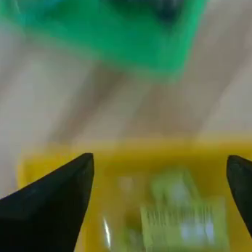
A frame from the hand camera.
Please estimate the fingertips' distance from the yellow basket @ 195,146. 6 centimeters
